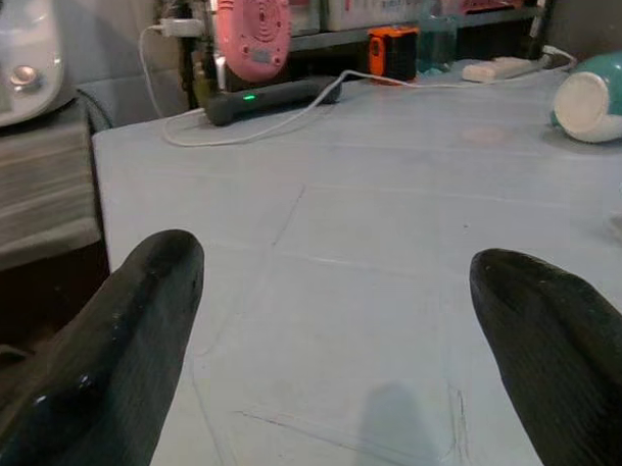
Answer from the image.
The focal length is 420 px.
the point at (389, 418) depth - 16.1 centimetres
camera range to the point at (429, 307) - 21.4 centimetres
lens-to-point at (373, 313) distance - 21.4 centimetres
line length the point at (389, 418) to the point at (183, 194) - 28.1 centimetres
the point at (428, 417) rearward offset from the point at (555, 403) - 9.0 centimetres
